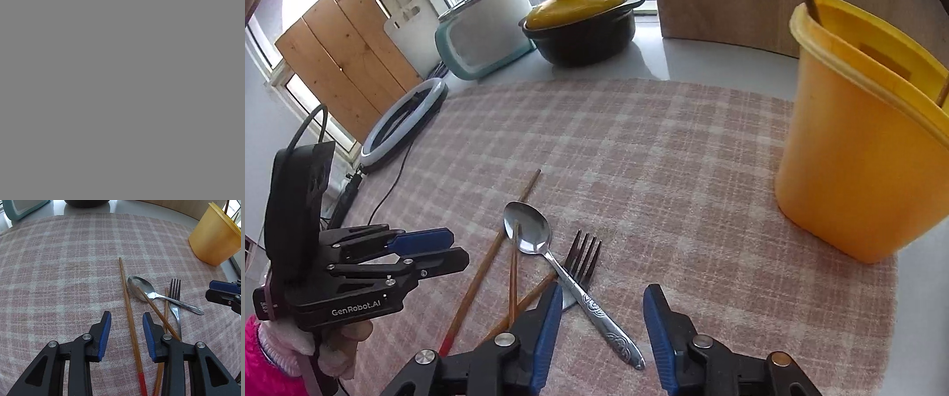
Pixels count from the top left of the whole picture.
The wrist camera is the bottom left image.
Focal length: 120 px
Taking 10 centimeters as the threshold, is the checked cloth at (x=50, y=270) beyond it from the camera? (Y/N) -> Y
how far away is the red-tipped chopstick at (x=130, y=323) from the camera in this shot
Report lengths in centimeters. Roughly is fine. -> approx. 15 centimeters
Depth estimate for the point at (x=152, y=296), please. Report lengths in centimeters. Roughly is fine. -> approx. 17 centimeters
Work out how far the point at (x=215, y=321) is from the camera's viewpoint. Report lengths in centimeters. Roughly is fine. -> approx. 19 centimeters
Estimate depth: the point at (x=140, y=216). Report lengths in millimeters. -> approx. 249 millimeters
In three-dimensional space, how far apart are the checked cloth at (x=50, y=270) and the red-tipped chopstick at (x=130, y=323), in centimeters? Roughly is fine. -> approx. 14 centimeters
